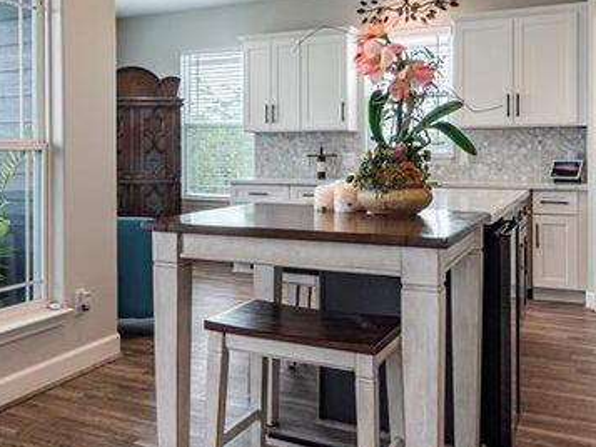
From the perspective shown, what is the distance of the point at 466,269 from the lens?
254 centimetres

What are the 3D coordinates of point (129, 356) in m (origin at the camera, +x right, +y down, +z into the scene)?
(-0.94, 0.73, 3.85)

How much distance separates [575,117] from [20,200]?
14.8 ft

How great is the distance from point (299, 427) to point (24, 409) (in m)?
1.19

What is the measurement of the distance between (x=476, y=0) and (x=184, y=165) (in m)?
3.36

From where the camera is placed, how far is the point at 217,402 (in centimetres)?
212

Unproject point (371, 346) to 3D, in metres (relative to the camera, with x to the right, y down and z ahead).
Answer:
(0.18, 0.31, 1.94)

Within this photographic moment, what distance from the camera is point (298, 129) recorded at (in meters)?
6.92

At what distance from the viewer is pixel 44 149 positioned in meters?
3.27

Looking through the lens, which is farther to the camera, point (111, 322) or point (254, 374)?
point (111, 322)

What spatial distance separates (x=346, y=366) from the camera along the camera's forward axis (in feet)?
6.46

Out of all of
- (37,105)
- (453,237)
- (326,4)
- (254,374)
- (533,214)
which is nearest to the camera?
(453,237)

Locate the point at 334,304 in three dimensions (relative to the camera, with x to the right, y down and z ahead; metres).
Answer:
(0.12, 0.31, 2.84)

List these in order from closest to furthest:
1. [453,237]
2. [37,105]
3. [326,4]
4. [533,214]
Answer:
[453,237], [37,105], [533,214], [326,4]

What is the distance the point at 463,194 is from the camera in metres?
3.78

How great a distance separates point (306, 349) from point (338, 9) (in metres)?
5.67

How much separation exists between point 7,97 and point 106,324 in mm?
1343

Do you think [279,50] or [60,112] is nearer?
[60,112]

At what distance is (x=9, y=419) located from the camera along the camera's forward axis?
2.86 metres

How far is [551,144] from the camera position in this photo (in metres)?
6.41

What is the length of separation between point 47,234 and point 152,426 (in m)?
1.08

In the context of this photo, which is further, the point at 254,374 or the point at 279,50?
the point at 279,50

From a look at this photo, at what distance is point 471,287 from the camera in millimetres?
2534
